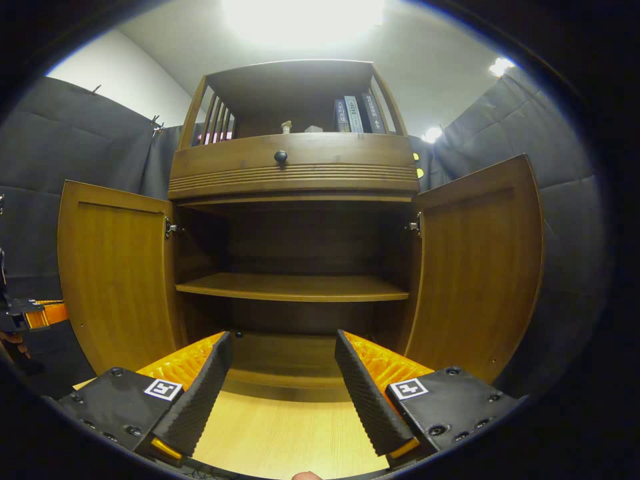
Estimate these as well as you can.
Prompt: In this picture, how far from the camera is point column 111, row 235?
a) 24.2 cm
b) 5.5 cm
c) 11.6 cm
Response: a

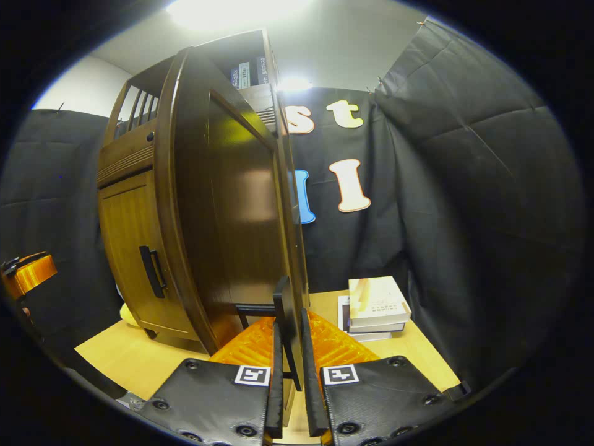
Prompt: In this picture, how far from the camera is point column 448, row 181?
a) 56.5 cm
b) 35.2 cm
Response: a

